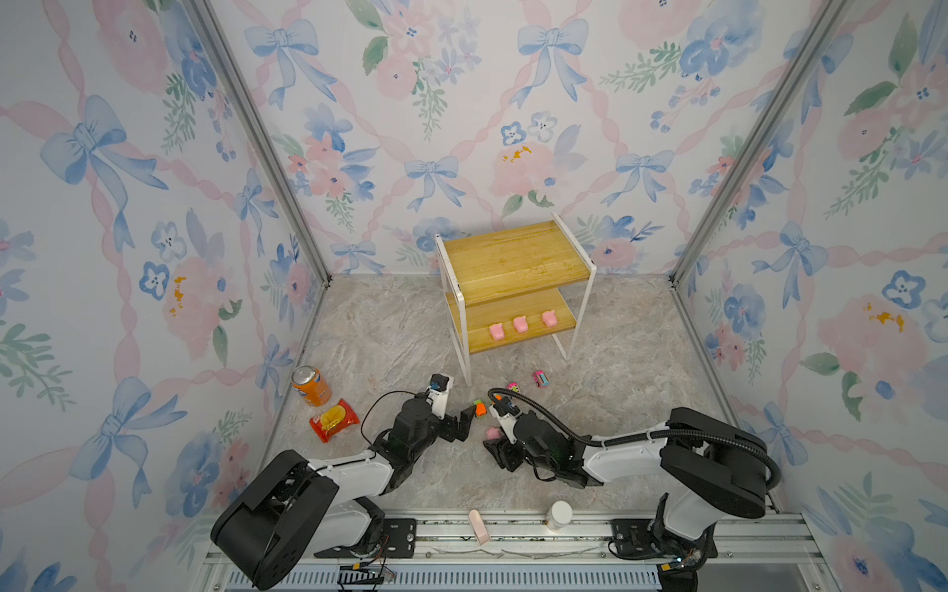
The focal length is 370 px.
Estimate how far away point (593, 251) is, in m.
1.18
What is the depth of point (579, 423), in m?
0.92
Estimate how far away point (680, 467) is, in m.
0.46
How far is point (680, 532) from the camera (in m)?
0.62
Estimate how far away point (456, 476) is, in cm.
84.0
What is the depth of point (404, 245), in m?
1.17
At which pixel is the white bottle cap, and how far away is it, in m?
(560, 514), 0.716 m
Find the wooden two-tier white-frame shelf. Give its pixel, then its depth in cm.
(503, 287), 74.9 cm
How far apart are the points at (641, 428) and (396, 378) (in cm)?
63.8
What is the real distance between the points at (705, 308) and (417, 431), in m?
0.93
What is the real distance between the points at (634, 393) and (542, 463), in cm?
38.7
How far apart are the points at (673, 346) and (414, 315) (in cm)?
76.1
